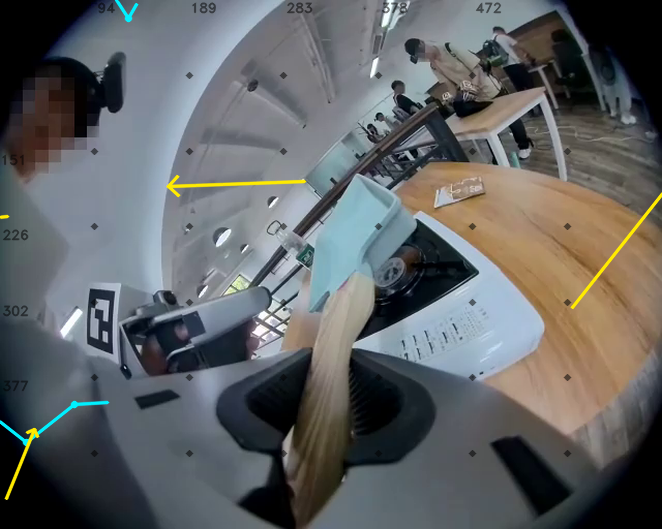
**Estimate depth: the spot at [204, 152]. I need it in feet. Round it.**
Its depth is about 7 ft.

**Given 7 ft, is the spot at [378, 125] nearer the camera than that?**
no

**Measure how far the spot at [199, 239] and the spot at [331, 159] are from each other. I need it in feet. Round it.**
About 17 ft, straight-line.

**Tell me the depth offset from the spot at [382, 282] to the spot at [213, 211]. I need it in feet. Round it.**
The spot at [213, 211] is farther by 11 ft.

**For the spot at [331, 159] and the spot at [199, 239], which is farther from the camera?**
My answer is the spot at [331, 159].

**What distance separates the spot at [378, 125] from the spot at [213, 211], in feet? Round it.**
Best guess: 17 ft.

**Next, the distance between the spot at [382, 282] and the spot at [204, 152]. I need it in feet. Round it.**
About 13 ft apart.

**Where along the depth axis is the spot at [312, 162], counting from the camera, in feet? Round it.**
Its depth is about 16 ft.

